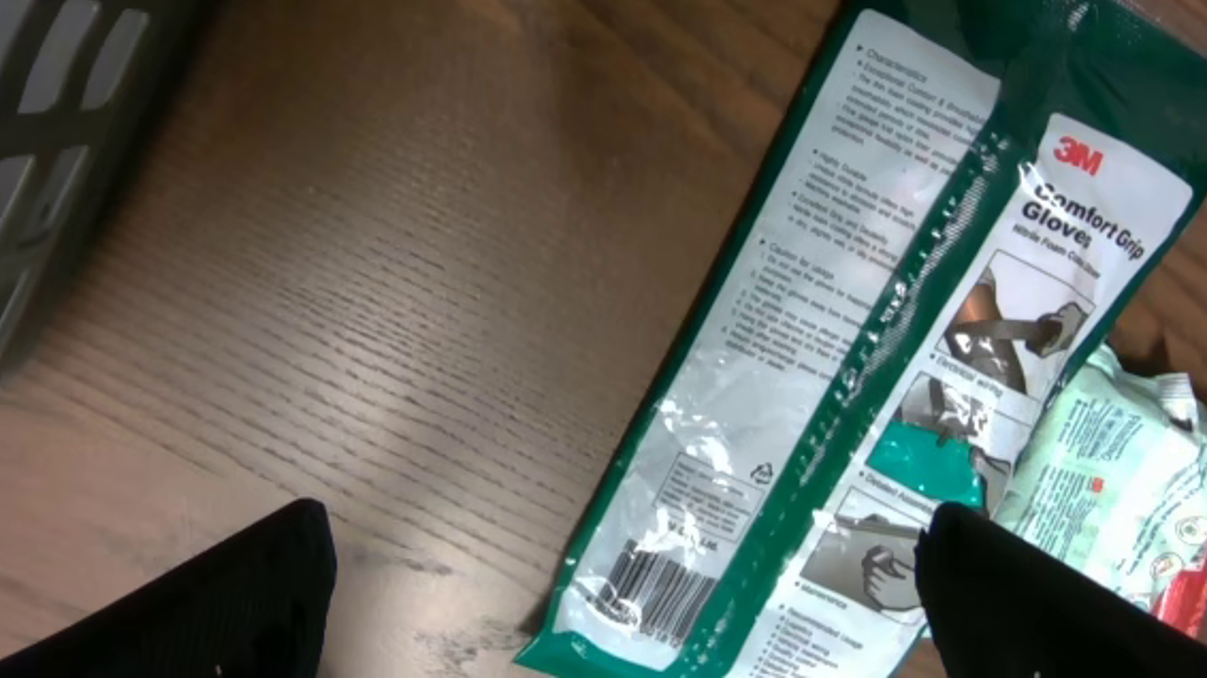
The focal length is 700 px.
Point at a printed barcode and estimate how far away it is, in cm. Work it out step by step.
Pixel: (655, 593)
Opposite edges: (610, 574), (695, 614)
Apparent size = sqrt((695 - 610)^2 + (614 - 574)^2) = 94 px
Physical size: about 3.5 cm
Distance = focal length * physical size / apparent size = 700 * 3.5 / 94 = 26.1 cm
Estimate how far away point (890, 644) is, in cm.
25.6
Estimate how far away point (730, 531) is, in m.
0.247
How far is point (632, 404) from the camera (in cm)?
24.8
